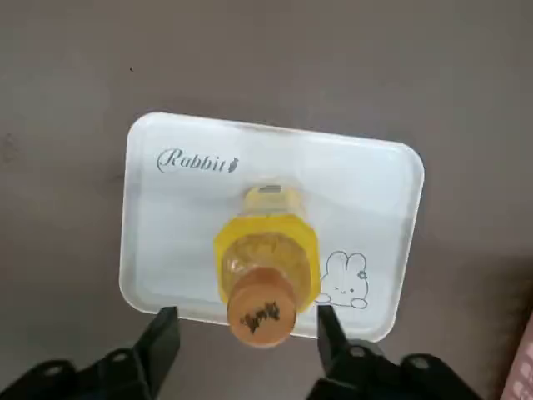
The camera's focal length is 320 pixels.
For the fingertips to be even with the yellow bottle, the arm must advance 0.018m.
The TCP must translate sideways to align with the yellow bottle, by 0.009m right.
